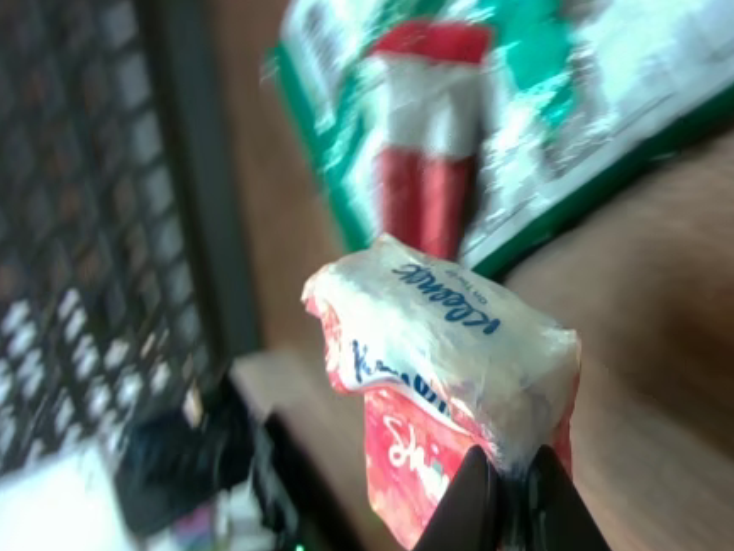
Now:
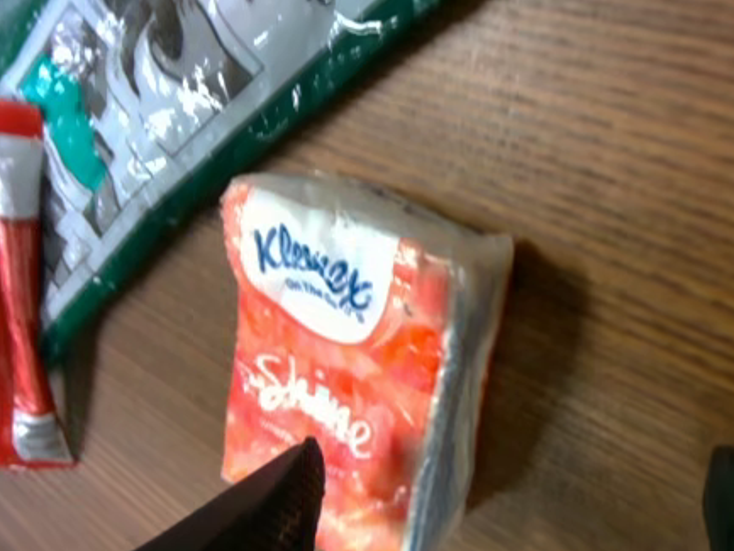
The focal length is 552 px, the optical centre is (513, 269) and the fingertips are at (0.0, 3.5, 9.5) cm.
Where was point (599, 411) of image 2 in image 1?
out of view
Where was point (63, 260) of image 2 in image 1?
[494, 208]
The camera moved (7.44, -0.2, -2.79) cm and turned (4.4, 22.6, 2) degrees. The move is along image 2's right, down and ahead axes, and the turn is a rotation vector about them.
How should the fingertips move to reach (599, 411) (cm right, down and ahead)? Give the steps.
Same point in image 1: out of view, so can't triangulate
Depth ≈ 10.9 cm
Right of the camera = (x - centre x) × depth / focal length = (599 - 513) × 10.9 / 552 = 1.7 cm
Down from the camera = (y - centre y) × depth / focal length = (411 - 269) × 10.9 / 552 = 2.8 cm
From the fingertips = (right, down, depth) - fingertips = (1.7, 2.8, 10.9) - (0.0, 3.5, 9.5) = (1.7, -0.7, 1.4) cm
If I closed now, would that point be between the fingertips? no
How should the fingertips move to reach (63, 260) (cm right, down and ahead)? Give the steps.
Same point in image 1: (494, 208)
Lens distortion: small
With the camera's turn undone = (494, 208) rotated by (-4.4, -22.6, -2) degrees = (260, 252)
Disparity in x = 260 - 63 = 197 px
Pixels from centre = 260 - 513 = -253 px
Depth = (focal length × move right - pixels from centre × move ahead) / disparity = (552 × 7.44 - (-253) × (-2.79)) / 197 = (4106.88 - 705.87) / 197 = 3401.01 / 197 = 17.3 cm
Right of the camera ≈ -14.3 cm
Down from the camera ≈ -0.3 cm
From the fingertips = (right, down, depth) - fingertips = (-14.3, -0.3, 17.3) - (0.0, 3.5, 9.5) = (-14.3, -3.8, 7.8) cm
If I closed now, would that point be between the fingertips? no
